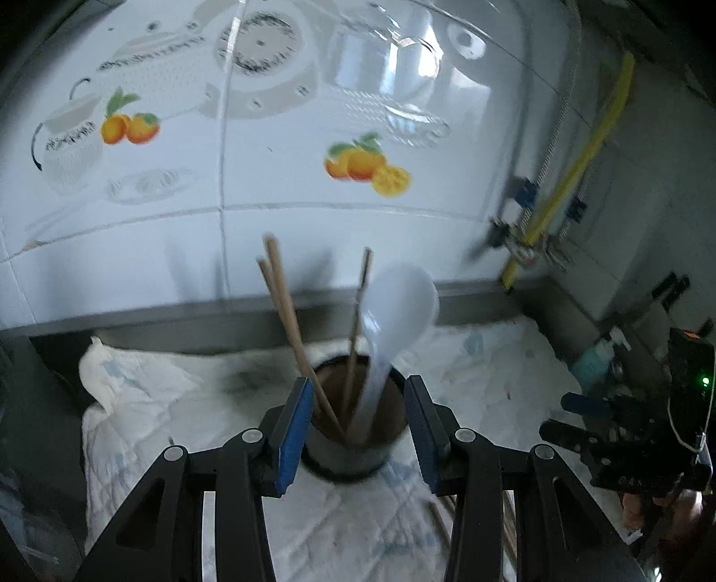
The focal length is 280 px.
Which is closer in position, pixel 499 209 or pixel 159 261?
pixel 159 261

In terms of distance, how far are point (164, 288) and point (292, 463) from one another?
0.891 feet

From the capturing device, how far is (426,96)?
0.707 feet

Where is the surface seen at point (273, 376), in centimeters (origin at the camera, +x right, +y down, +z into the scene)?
(-11.2, 8.8, 34.6)

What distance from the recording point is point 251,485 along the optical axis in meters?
0.062

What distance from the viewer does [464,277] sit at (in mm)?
425

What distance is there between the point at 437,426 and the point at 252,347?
287mm

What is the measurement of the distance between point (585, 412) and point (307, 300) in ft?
1.088

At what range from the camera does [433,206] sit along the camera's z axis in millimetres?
314

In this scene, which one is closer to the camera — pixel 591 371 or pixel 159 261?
pixel 159 261

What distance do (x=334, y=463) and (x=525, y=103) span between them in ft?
1.607

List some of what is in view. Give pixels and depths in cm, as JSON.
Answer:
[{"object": "tiled wall", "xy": [269, 179], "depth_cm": 23.0}, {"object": "dark round utensil holder", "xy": [354, 461], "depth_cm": 22.3}, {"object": "white soup spoon", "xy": [403, 305], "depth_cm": 26.5}]

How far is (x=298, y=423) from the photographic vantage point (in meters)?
0.100

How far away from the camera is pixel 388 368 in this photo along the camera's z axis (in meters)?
0.268

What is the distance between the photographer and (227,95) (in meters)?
0.160

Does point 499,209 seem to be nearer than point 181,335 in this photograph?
No

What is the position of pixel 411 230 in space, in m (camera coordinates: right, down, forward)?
(0.066, -0.098, 0.328)

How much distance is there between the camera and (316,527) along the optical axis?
0.715ft
